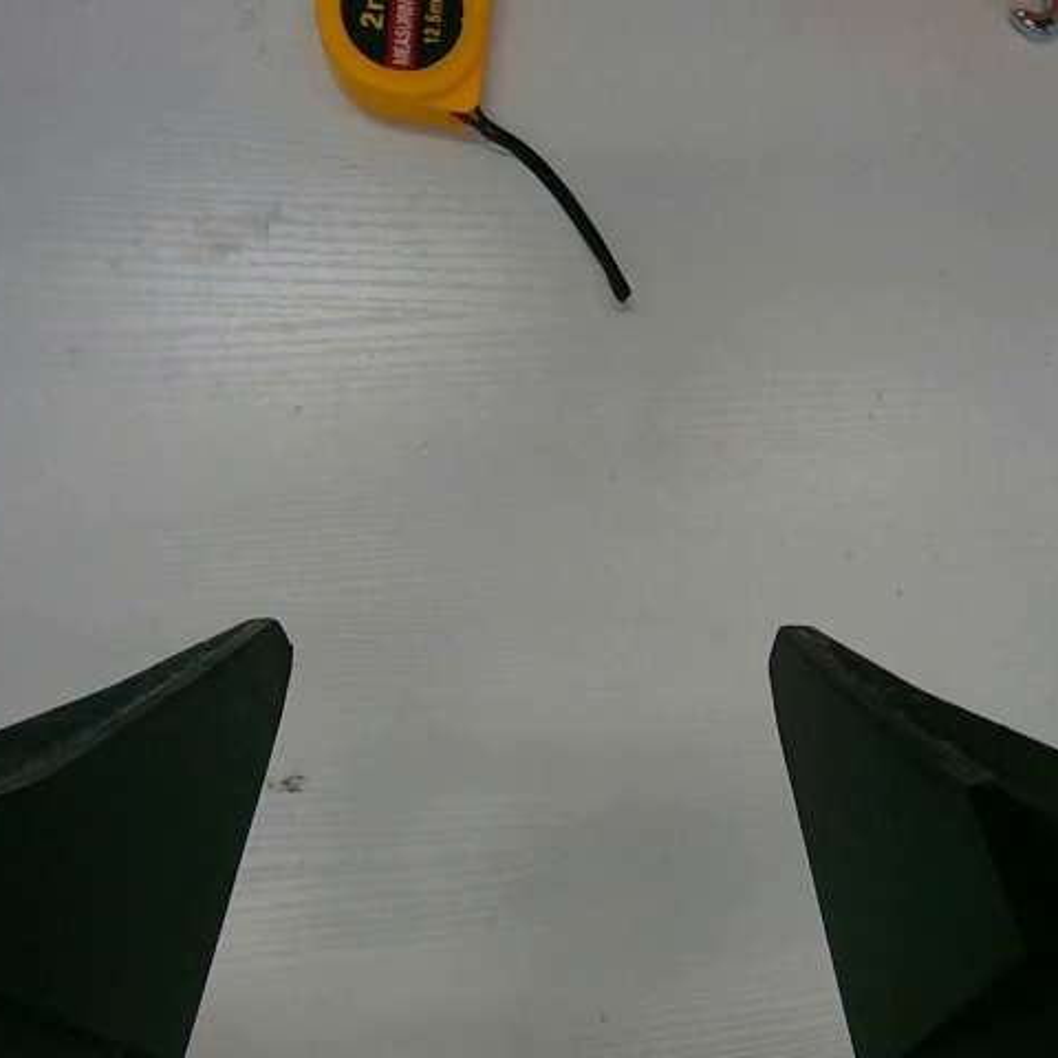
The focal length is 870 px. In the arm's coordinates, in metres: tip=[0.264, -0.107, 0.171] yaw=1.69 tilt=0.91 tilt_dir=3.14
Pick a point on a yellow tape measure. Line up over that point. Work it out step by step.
Yellow tape measure: pixel (404, 45)
Going straight down, the gripper lands at: (476, 595)
Gap right in the picture ≈ -0.027 m
Gap up in the picture ≈ 0.180 m
Picture right, in the arm's axes = (cos(yaw), sin(yaw)) = (cos(1.69), sin(1.69)) = (-0.119, 0.993)
Picture up, in the arm's axes = (-sin(yaw), cos(yaw)) = (-0.993, -0.119)
Move = gap right · picture right + gap up · picture up = -0.027 · (-0.119, 0.993) + 0.180 · (-0.993, -0.119) = (-0.176, -0.048) m
New position = tip + move = (0.264, -0.107) + (-0.176, -0.048) = (0.088, -0.155) m
Distance to move = √((-0.176)² + (-0.048)²) = 0.182 m
Lined up before the move (within 0.02 m)? 0.182 ≥ 0.02, so no
